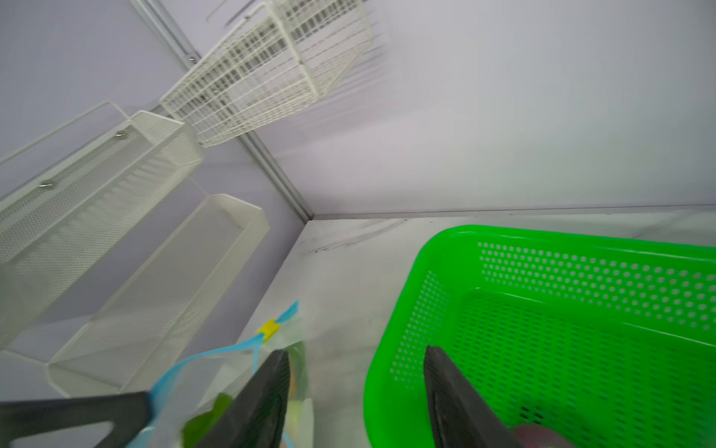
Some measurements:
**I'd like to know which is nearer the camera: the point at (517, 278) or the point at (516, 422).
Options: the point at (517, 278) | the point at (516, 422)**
the point at (516, 422)

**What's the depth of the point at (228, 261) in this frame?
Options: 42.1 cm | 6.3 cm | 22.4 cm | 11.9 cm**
42.1 cm

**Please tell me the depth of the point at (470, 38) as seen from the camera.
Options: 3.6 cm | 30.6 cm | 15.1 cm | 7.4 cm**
30.6 cm

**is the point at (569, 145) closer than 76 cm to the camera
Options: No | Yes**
Yes

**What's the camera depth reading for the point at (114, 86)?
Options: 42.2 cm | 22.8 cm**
42.2 cm

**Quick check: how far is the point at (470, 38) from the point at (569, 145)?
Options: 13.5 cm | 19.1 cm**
19.1 cm

